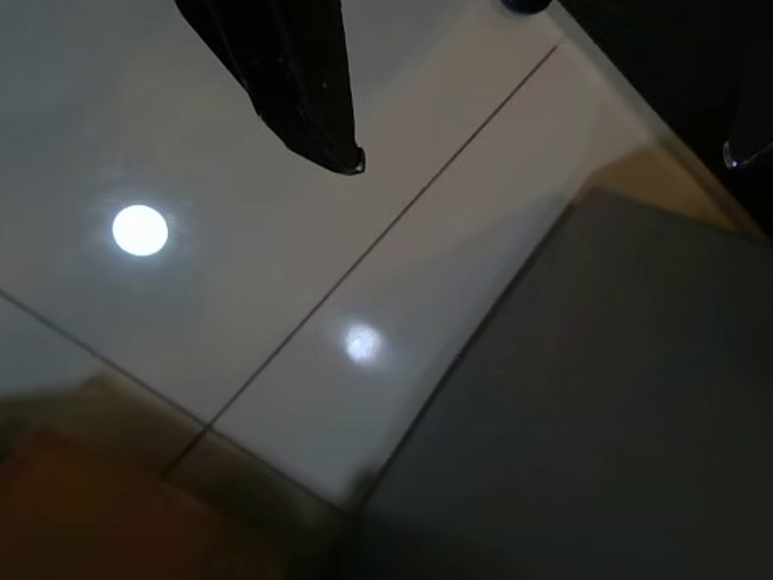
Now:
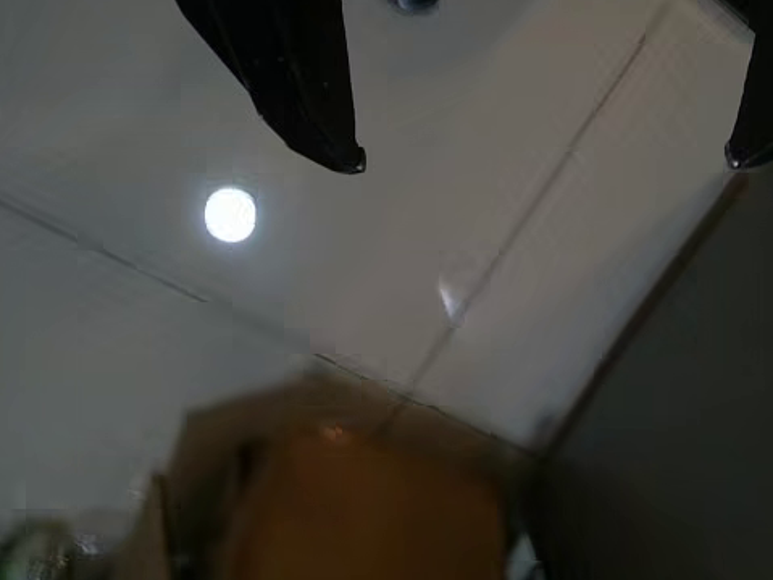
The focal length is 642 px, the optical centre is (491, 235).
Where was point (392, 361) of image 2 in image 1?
[197, 380]
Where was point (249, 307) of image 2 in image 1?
[30, 289]
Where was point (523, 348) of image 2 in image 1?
[352, 389]
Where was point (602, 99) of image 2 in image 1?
[476, 136]
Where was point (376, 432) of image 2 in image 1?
[162, 462]
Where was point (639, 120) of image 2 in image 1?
[511, 166]
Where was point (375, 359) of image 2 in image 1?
[176, 375]
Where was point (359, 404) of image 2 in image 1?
[146, 426]
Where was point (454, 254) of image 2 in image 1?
[290, 270]
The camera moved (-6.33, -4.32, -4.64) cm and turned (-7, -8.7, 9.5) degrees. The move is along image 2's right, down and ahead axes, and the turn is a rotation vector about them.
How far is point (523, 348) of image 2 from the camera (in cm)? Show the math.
Match in image 1: (352, 389)
Lens distortion: small
With the camera's turn undone = (352, 389) rotated by (7, 8.7, -9.5) degrees = (473, 318)
Shift in x = 473 − 523 = -50 px
Pixels from centre = 473 − 491 = -18 px
Depth = (focal length × move right − pixels from centre × move ahead) ÷ shift = (642 × (-6.33) − (-18) × (-4.64)) ÷ (-50) = (-4063.86 − 83.52) ÷ (-50) = -4147.38 ÷ (-50) = 82.9 cm
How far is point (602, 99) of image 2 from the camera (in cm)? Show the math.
Match in image 1: (476, 136)
Lens distortion: small
With the camera's turn undone = (476, 136) rotated by (7, 8.7, -9.5) degrees = (551, 49)
Shift in x = 551 − 602 = -51 px
Pixels from centre = 551 − 491 = 60 px
Depth = (focal length × move right − pixels from centre × move ahead) ÷ shift = (642 × (-6.33) − 60 × (-4.64)) ÷ (-51) = (-4063.86 − (-278.4)) ÷ (-51) = -3785.46 ÷ (-51) = 74.2 cm
